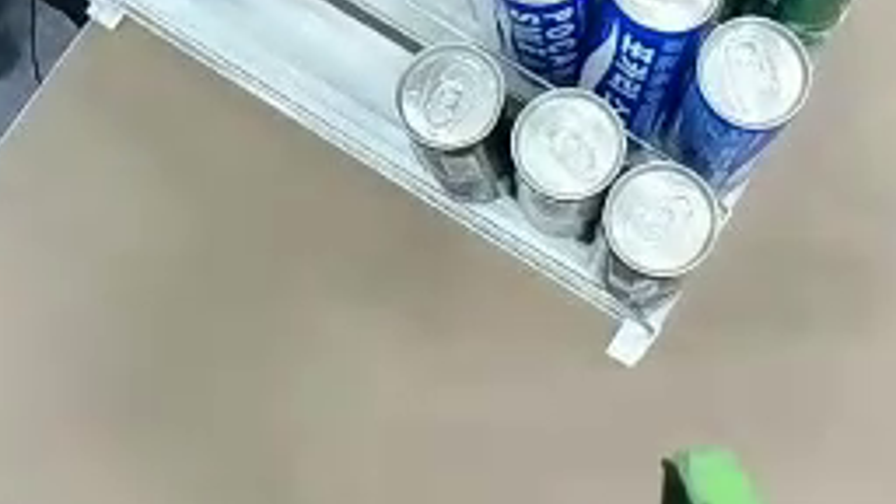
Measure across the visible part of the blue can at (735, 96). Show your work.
Real size ≈ 4.5 cm
Endpoints: (698, 67), (778, 130)
Apparent size = √((778 - 698)² + (130 - 67)²) = 102 px
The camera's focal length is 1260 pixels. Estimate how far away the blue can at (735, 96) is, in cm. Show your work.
Depth = focal length · real size / apparent size = 1260 · 4.5 / 102 = 55.6 cm
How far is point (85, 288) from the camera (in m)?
0.709
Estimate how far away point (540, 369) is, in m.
0.656
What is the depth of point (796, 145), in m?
0.666
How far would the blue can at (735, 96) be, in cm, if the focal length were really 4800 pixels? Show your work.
Depth = focal length · real size / apparent size = 4800 · 4.5 / 102 = 211.8 cm
